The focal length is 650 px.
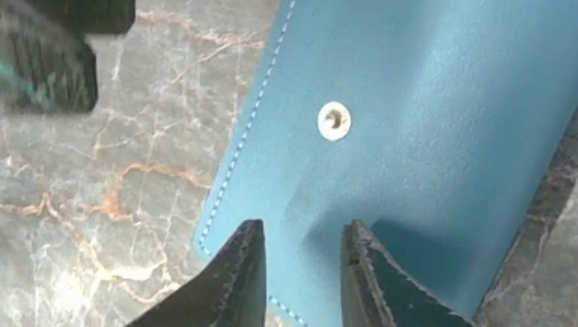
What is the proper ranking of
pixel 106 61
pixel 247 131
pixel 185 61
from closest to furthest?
pixel 247 131
pixel 185 61
pixel 106 61

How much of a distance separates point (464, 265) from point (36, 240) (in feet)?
0.663

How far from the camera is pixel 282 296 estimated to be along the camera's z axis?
0.549 feet

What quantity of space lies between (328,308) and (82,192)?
0.449 ft

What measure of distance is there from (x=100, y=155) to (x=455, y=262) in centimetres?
15.8

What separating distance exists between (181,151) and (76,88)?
114mm

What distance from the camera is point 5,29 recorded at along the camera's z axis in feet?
0.332

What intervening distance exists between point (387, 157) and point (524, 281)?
0.141ft

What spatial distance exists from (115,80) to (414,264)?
0.148 metres

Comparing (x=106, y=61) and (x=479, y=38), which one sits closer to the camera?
(x=479, y=38)

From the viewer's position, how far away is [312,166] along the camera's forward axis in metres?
0.159

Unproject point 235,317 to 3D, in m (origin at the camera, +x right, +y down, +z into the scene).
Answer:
(-0.007, 0.022, 0.093)

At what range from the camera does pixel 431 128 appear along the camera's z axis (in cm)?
14.1

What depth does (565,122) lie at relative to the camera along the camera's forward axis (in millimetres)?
132

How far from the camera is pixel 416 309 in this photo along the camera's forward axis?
0.092 metres

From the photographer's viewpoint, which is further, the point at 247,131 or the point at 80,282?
the point at 80,282

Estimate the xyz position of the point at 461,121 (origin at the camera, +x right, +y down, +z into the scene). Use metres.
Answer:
(0.037, -0.009, 0.138)

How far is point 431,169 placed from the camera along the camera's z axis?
0.142 m

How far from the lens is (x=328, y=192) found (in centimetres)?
15.7

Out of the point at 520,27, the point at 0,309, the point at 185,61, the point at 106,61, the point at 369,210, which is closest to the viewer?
the point at 520,27

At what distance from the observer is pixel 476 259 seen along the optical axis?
139 millimetres

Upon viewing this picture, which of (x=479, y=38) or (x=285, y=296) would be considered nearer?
(x=479, y=38)

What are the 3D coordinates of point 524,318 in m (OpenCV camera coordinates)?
(0.055, 0.036, 0.148)
